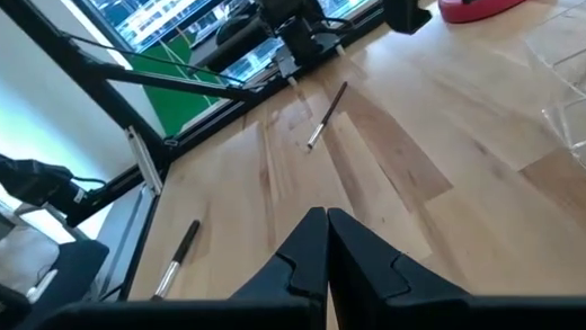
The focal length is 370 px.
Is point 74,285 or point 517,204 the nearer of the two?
point 517,204

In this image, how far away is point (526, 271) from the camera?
0.228m

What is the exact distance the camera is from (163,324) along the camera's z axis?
0.035m

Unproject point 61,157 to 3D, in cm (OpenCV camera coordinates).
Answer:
(-183.7, -6.3, 289.8)

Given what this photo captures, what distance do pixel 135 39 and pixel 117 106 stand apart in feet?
10.019

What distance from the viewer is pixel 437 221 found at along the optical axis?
293 millimetres

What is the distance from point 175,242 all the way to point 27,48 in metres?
3.108

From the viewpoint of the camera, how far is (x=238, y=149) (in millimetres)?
620

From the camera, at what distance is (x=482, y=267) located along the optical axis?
24.6cm

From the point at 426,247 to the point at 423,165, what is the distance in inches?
3.75

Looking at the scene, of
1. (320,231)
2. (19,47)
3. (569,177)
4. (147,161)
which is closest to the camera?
(320,231)

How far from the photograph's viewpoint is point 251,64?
1091 mm

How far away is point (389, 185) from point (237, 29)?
839mm

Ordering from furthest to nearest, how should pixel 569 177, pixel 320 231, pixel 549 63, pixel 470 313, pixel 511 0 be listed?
pixel 511 0, pixel 549 63, pixel 569 177, pixel 320 231, pixel 470 313

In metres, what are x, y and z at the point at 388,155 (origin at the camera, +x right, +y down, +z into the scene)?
(0.101, -0.010, 0.388)

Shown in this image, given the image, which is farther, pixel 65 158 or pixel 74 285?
pixel 65 158

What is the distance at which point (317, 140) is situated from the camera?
1.626 ft

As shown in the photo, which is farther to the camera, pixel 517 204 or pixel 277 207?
pixel 277 207

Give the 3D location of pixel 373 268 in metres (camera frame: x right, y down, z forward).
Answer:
(0.015, 0.020, 0.069)

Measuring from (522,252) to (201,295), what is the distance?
11.99 inches

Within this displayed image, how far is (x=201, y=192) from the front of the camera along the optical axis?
58.1cm

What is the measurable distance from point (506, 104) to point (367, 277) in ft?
1.135

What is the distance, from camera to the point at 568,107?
0.984 ft
